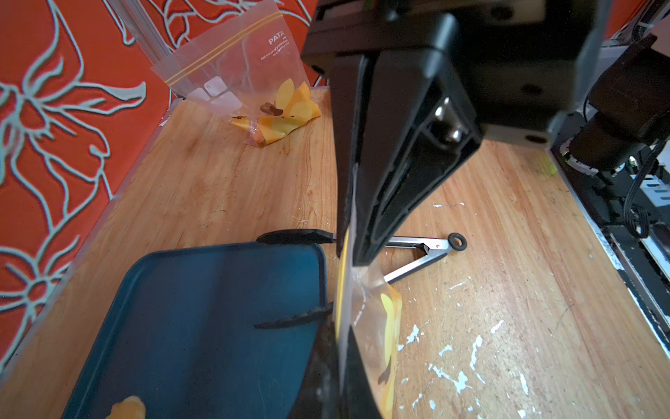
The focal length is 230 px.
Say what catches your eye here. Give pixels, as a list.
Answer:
- bag (380,326)

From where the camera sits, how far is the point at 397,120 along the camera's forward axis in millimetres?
83

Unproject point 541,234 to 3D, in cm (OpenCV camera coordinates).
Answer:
(25.4, 3.8, 29.5)

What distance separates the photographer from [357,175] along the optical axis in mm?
98

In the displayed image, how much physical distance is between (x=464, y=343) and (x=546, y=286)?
0.115 m

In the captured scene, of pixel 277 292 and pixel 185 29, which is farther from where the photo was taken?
pixel 185 29

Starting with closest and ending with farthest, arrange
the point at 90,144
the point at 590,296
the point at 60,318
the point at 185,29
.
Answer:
the point at 590,296, the point at 60,318, the point at 90,144, the point at 185,29

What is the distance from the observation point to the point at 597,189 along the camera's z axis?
313 millimetres

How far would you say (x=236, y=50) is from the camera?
11.97 inches

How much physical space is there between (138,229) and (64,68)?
0.885 ft

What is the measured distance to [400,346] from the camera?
0.248m

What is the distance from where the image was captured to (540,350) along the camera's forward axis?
0.234 m

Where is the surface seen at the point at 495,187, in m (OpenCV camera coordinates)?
(0.225, -0.020, 0.338)

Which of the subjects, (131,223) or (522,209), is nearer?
(522,209)

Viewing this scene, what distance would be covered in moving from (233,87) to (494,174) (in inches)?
15.84

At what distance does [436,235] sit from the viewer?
1.014ft

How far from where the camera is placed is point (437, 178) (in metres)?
0.107

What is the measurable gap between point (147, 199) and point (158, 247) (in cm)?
10.4
